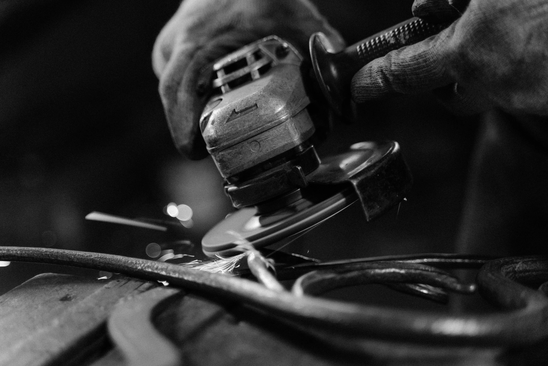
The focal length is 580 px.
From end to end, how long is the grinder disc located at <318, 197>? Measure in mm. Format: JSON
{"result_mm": 127}

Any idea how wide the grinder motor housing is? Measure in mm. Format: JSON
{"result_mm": 66}

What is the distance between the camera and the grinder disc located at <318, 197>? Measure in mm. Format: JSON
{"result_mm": 335}

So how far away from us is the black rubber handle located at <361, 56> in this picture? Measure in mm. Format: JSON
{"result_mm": 352}

